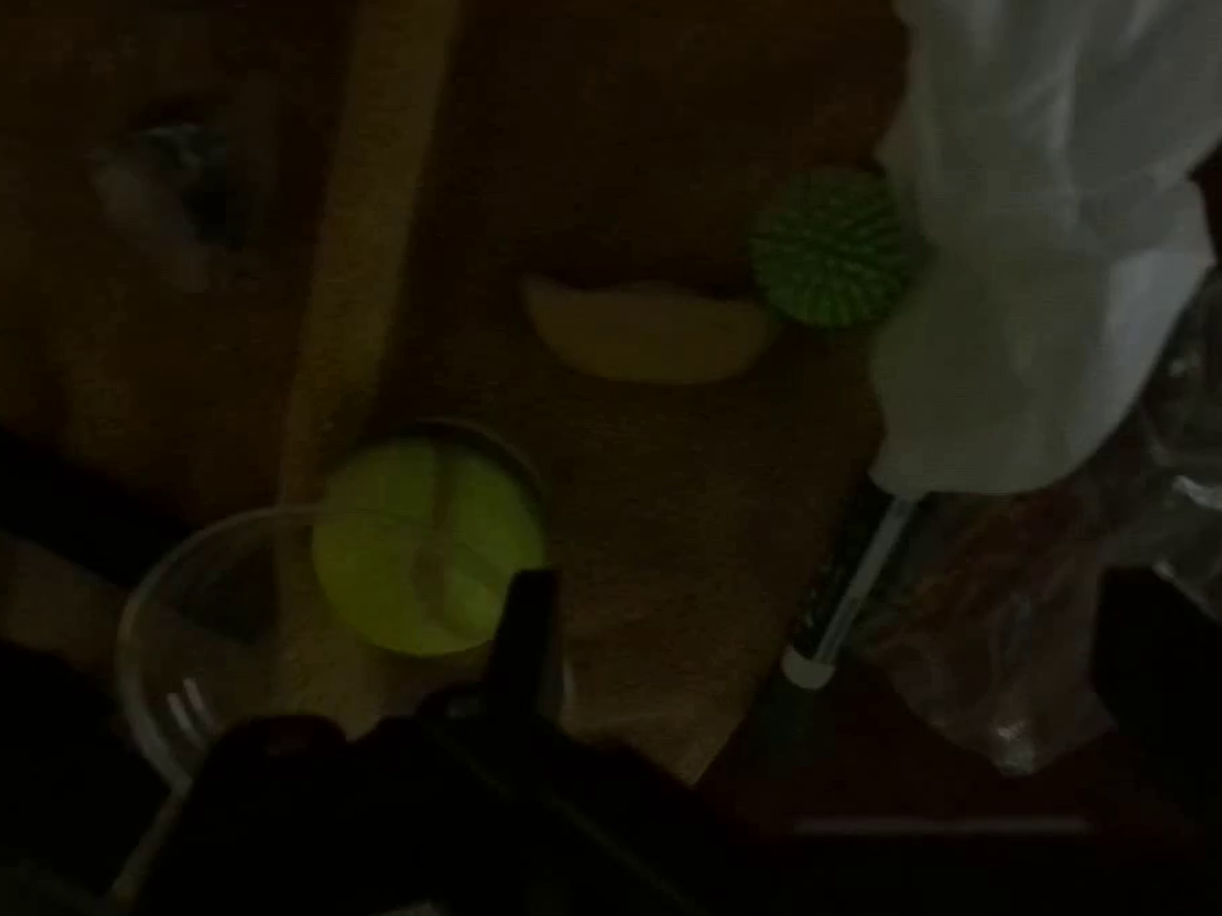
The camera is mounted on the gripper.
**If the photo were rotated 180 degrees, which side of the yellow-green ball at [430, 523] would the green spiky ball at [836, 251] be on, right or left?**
left

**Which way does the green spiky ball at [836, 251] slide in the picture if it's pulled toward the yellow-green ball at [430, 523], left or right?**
left

